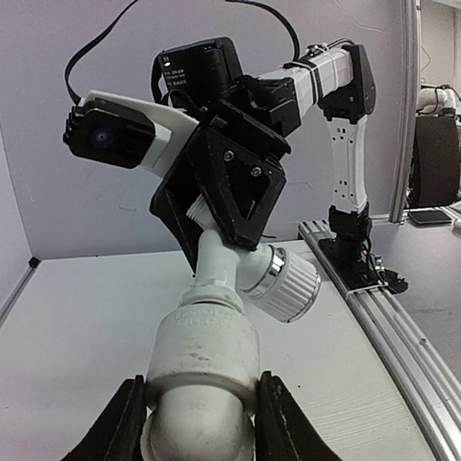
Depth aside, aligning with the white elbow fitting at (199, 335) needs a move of 0.1 in left and 0.6 in up.
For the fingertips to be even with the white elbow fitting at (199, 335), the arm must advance 0.3 in.
